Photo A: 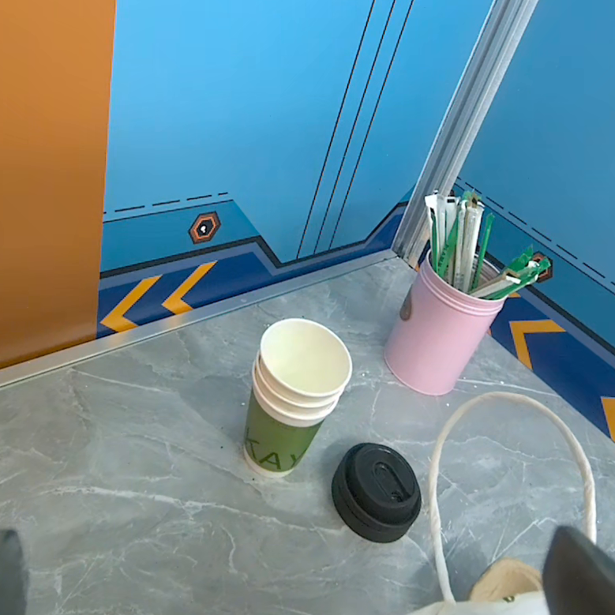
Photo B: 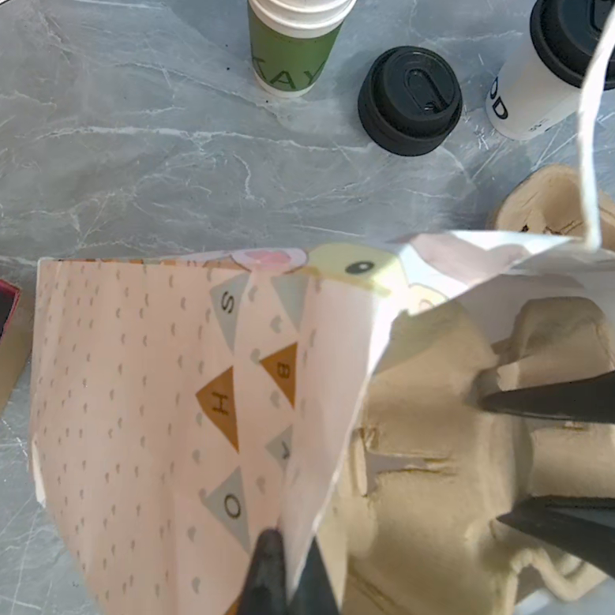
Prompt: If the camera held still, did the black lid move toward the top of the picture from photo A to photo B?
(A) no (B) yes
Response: (B)

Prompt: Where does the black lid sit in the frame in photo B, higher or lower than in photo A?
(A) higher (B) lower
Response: (A)

